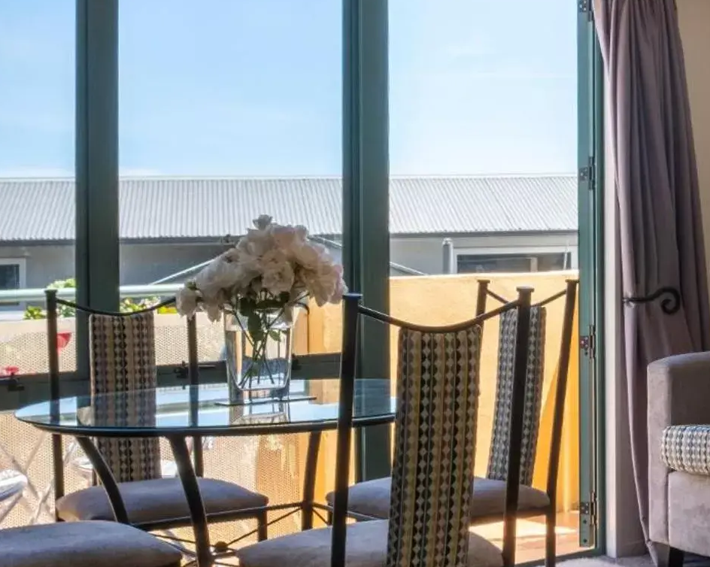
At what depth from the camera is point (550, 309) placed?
5.32m

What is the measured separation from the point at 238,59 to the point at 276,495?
4.55 feet

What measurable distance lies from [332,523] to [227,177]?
72.9 inches

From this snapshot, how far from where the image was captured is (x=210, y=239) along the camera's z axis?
14.4 feet

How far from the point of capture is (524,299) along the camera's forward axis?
2873 millimetres

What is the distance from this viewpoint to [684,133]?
506cm

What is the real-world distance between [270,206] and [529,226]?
1060 mm

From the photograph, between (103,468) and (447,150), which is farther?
(447,150)

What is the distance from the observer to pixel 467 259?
4.91m

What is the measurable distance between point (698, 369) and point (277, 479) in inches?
57.4

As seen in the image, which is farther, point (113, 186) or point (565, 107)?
point (565, 107)

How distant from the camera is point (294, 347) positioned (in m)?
4.57

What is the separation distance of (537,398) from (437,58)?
1368mm

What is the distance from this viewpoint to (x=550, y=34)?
16.9ft

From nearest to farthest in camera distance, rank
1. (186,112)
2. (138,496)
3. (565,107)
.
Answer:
(138,496)
(186,112)
(565,107)

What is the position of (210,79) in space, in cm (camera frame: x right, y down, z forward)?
(-44, -62, 441)

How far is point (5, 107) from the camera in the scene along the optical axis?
4.08 m

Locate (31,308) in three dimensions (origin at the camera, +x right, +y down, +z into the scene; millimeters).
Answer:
(-917, 75, 4138)

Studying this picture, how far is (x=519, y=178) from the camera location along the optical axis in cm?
505

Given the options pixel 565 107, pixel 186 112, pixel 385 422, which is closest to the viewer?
pixel 385 422

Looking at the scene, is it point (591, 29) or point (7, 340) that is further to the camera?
point (591, 29)

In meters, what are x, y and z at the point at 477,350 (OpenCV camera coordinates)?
(0.24, 0.13, 2.79)

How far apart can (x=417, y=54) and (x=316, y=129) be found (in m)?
0.49
